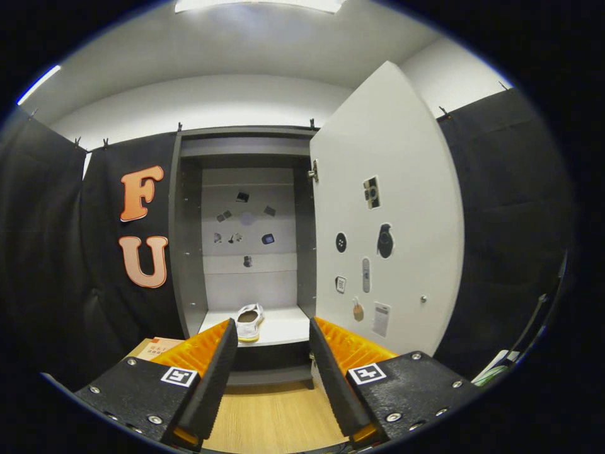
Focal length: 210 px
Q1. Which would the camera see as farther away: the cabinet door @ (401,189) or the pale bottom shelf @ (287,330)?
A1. My answer is the pale bottom shelf.

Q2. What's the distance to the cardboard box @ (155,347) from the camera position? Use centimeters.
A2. Looks like 51.8 centimeters.

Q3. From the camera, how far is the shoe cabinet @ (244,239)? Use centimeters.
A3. It's roughly 71.7 centimeters from the lens.

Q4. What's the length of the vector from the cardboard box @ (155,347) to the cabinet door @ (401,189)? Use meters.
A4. I get 0.941 meters.

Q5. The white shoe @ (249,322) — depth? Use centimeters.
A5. Approximately 46.9 centimeters.

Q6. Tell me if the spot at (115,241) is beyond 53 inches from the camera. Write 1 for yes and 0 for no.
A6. 0

